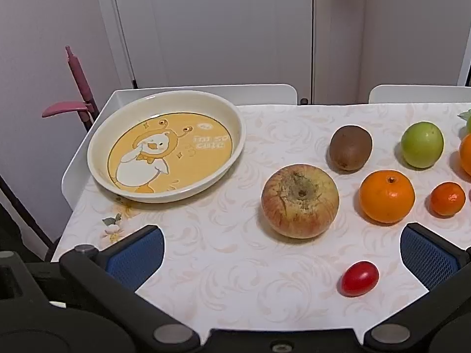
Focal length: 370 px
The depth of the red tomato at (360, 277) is 29.8 centimeters.
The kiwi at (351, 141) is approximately 4.8 centimeters in width.
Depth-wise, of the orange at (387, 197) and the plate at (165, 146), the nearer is the orange.
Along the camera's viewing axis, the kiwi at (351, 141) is 42.2 centimeters out.
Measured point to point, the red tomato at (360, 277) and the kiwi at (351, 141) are 17.1 centimeters apart.
